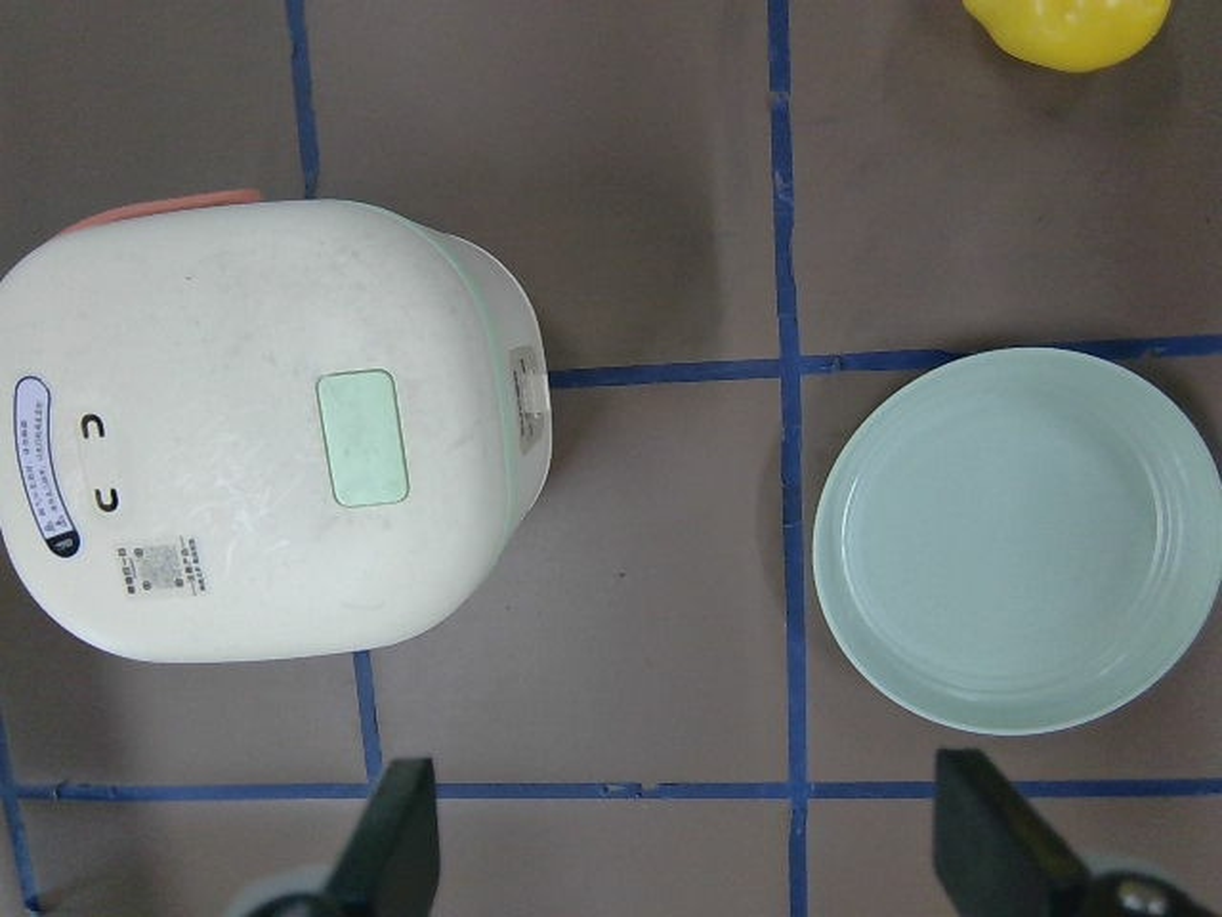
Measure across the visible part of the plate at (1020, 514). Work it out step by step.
Actual span ≈ 20.2 cm
Edges: (1017, 350), (1017, 732)
Span in pixels = 732 − 350 = 382 px
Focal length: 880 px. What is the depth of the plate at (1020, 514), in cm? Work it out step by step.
Depth = focal length × actual span / span in pixels = 880 × 20.2 / 382 = 46.5 cm
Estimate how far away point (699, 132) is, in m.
0.445
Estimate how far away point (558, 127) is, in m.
0.451
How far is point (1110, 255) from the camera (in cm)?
43.8
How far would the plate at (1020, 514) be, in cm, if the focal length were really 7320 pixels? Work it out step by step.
Depth = focal length × actual span / span in pixels = 7320 × 20.2 / 382 = 387.1 cm
